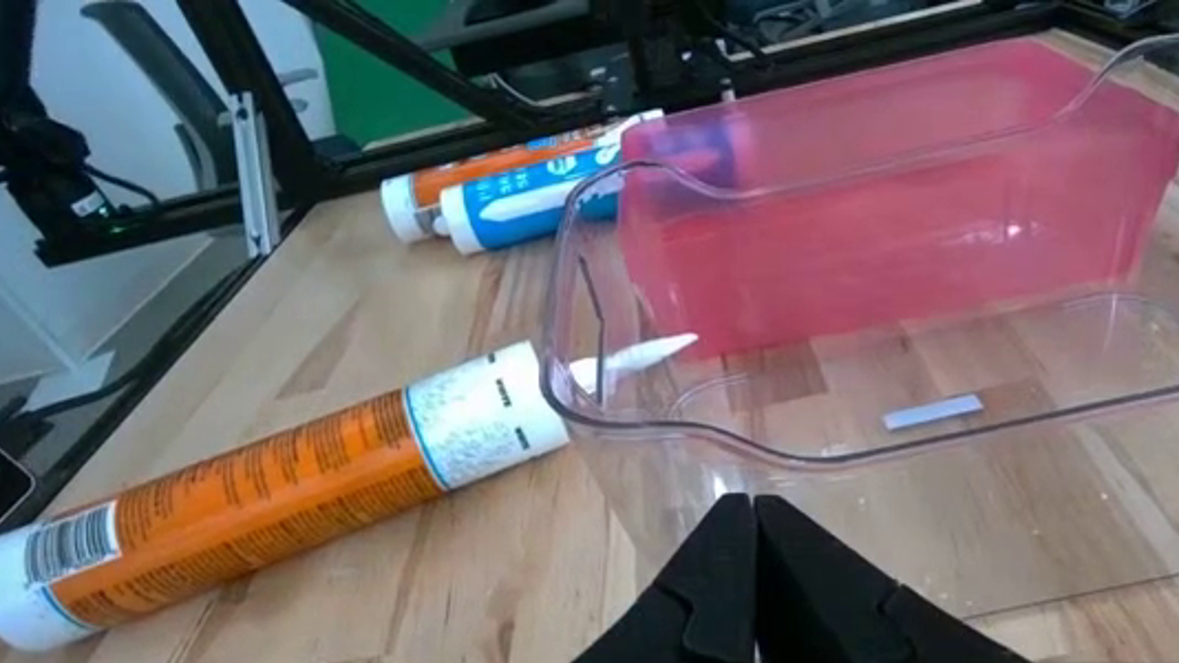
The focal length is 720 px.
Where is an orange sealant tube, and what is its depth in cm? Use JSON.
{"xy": [93, 566], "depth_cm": 25.5}
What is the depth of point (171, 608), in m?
0.287
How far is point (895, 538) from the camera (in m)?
0.243
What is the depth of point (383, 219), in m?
0.617
